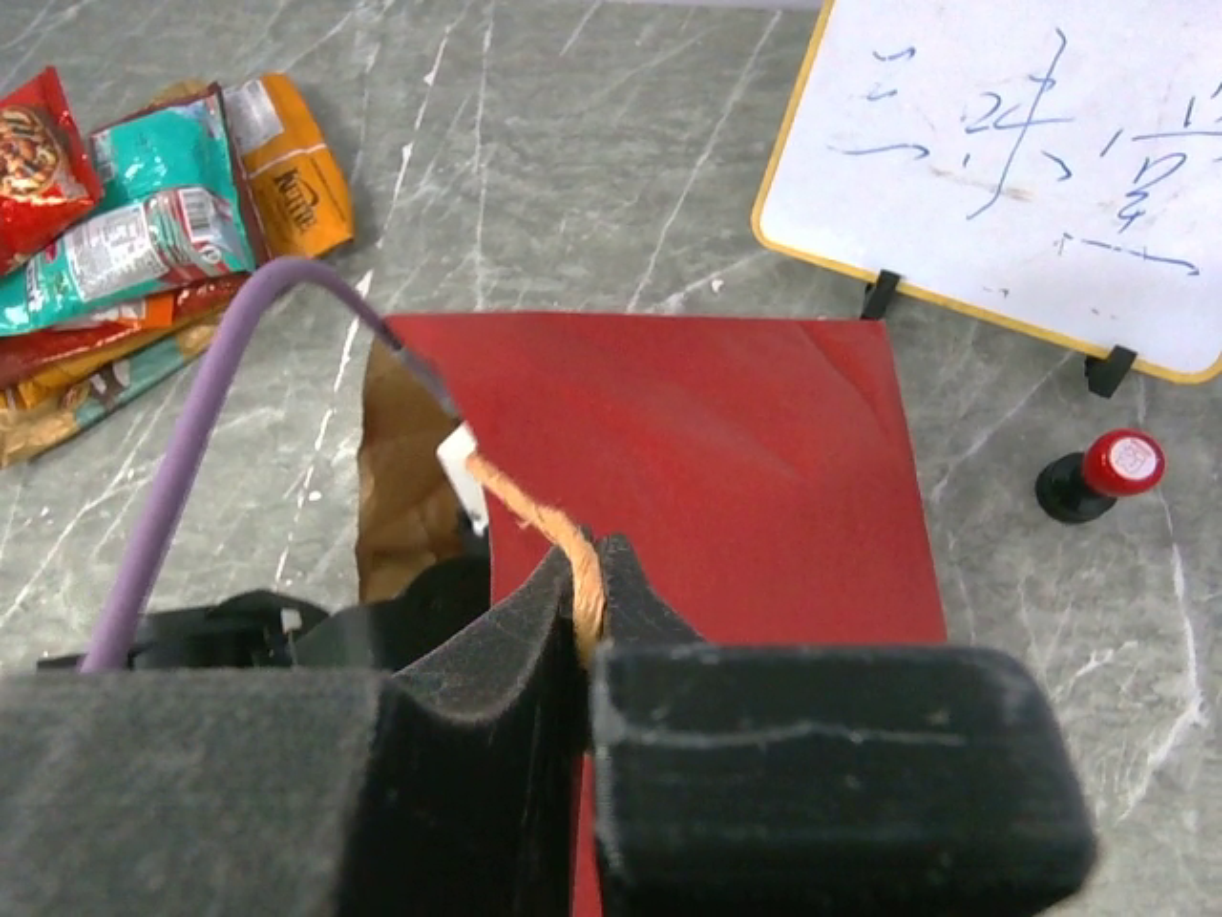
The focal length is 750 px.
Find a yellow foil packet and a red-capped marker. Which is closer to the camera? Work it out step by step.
Yellow foil packet: at (294, 176), depth ≈ 55.2 cm
Red-capped marker: at (1121, 463), depth ≈ 39.3 cm
Depths: 39.3 < 55.2
Answer: red-capped marker
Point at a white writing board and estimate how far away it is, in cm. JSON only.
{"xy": [1016, 157], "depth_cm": 45.1}
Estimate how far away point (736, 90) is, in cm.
57.8
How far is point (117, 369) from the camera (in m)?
0.550
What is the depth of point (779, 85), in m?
0.576
